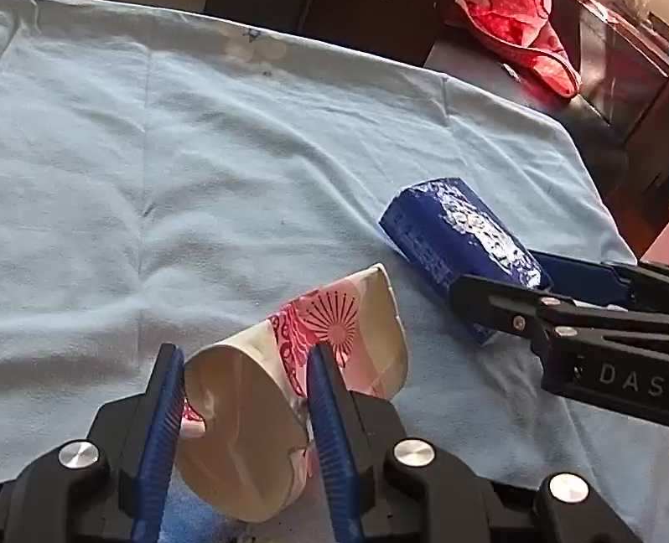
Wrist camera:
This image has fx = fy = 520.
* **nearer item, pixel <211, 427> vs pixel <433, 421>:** Pixel <211, 427>.
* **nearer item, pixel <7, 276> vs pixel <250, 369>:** Pixel <250, 369>.
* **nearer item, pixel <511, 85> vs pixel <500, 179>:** Pixel <500, 179>.
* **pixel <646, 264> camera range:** 219 millimeters.
